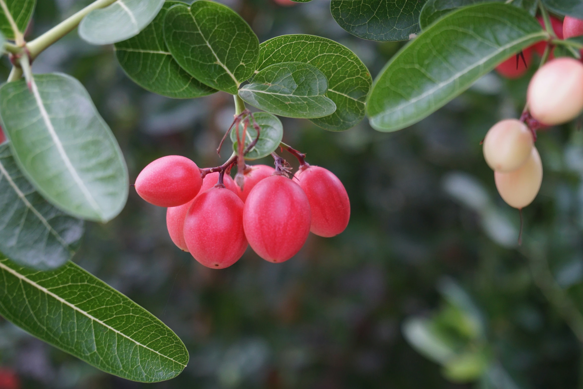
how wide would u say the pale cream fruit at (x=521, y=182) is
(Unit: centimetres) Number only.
1.0

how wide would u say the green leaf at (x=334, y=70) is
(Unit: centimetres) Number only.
1.9

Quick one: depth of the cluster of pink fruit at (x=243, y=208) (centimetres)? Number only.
16.5

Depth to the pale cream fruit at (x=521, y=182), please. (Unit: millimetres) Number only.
155

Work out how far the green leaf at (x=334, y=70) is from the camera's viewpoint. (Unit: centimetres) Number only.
17.6

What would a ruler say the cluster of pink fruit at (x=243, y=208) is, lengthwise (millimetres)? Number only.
48

